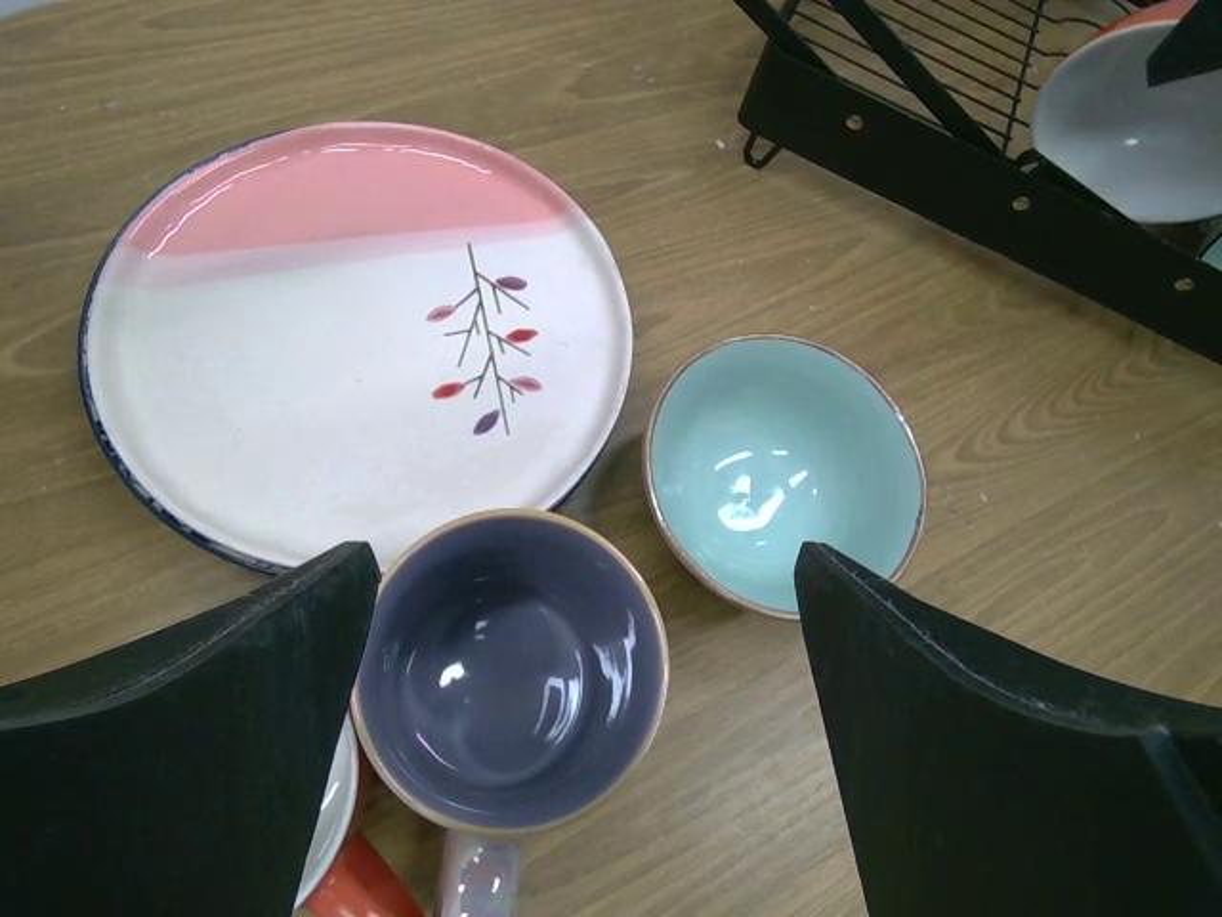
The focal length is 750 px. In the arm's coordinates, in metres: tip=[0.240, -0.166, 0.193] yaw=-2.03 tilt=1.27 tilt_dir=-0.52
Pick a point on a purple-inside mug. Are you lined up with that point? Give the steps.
Purple-inside mug: pixel (545, 600)
Going straight down, the gripper lands at: (519, 673)
Gap right in the image ≈ 0.004 m
Gap up in the image ≈ 0.017 m
Image right, in the arm's axes = (cos(yaw), sin(yaw)) = (cos(-2.03), sin(-2.03)) = (-0.443, -0.896)
Image up, in the arm's axes = (-sin(yaw), cos(yaw)) = (0.896, -0.443)
Move = gap right · image right + gap up · image up = 0.004 · (-0.443, -0.896) + 0.017 · (0.896, -0.443) = (0.013, -0.011) m
Goal = tip + move = (0.240, -0.166) + (0.013, -0.011) = (0.253, -0.177) m
Length of the move = √(0.013² + (-0.011)²) = 0.017 m
Lined up (within 0.02 m)? 0.017 < 0.02, so yes
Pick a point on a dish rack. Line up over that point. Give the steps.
Dish rack: pixel (957, 148)
Going straight down, the gripper lands at: (519, 673)
Gap right in the image ≈ 0.199 m
Gap up in the image ≈ 0.248 m
Image right, in the arm's axes = (cos(yaw), sin(yaw)) = (cos(-2.03), sin(-2.03)) = (-0.443, -0.896)
Image up, in the arm's axes = (-sin(yaw), cos(yaw)) = (0.896, -0.443)
Move = gap right · image right + gap up · image up = 0.199 · (-0.443, -0.896) + 0.248 · (0.896, -0.443) = (0.134, -0.288) m
Goal = tip + move = (0.240, -0.166) + (0.134, -0.288) = (0.374, -0.454) m
Length of the move = √(0.134² + (-0.288)²) = 0.318 m
Lined up to begin with (within 0.02 m)? 0.318 ≥ 0.02, so no
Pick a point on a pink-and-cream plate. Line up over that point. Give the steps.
Pink-and-cream plate: pixel (358, 329)
Going straight down, the gripper lands at: (519, 673)
Gap right in the image ≈ -0.075 m
Gap up in the image ≈ 0.128 m
Image right, in the arm's axes = (cos(yaw), sin(yaw)) = (cos(-2.03), sin(-2.03)) = (-0.443, -0.896)
Image up, in the arm's axes = (-sin(yaw), cos(yaw)) = (0.896, -0.443)
Move = gap right · image right + gap up · image up = -0.075 · (-0.443, -0.896) + 0.128 · (0.896, -0.443) = (0.148, 0.010) m
Goal = tip + move = (0.240, -0.166) + (0.148, 0.010) = (0.388, -0.156) m
Length of the move = √(0.148² + 0.010²) = 0.148 m
Lined up to begin with (within 0.02 m)? 0.148 ≥ 0.02, so no
